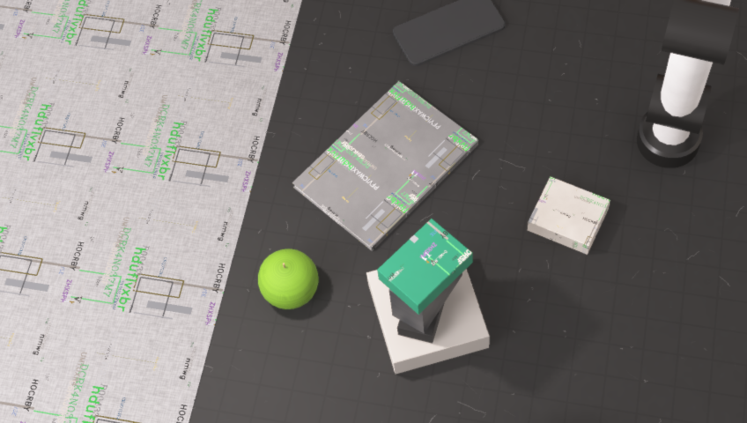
How far back from the lens is the book at (385,165), in feet? A rough figure will do.
6 ft
At what distance from the camera does the surface at (277,265) appear, in feet? A rough figure will do.
5 ft
depth of the surface at (199,99)
Give it in feet. A rough figure will do.
9 ft
What's the distance from my viewpoint to the box at (568,215), in feet? A rough figure will do.
5 ft
Depth reading at the surface at (388,334), in feet? A rough figure will do.
5 ft
Give me the depth of the surface at (302,298). Give it in feet. A rough figure will do.
5 ft
